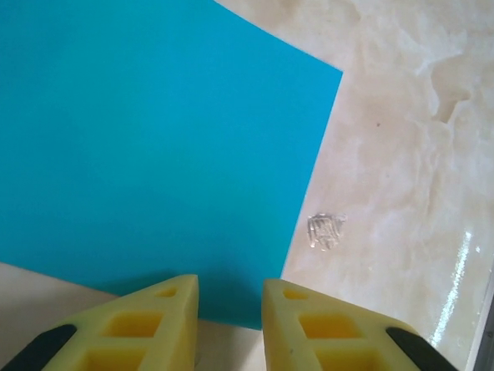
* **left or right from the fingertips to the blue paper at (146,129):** left
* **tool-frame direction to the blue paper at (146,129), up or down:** up
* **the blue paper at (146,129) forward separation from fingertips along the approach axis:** 2 centimeters
